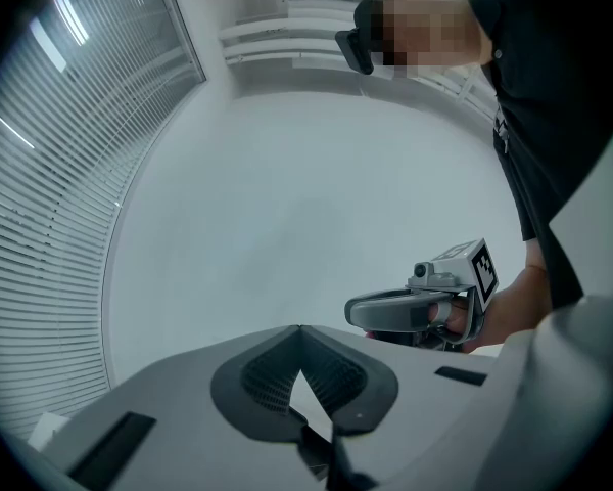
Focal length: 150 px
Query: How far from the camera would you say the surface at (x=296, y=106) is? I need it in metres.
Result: 0.856 m
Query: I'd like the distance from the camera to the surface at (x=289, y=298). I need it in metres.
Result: 0.572 m
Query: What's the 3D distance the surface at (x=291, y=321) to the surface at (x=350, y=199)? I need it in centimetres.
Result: 57.7 cm
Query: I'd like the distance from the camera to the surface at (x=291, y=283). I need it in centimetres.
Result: 58.5 cm
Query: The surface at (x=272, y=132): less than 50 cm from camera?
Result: nope
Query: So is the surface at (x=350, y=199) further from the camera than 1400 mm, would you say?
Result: nope
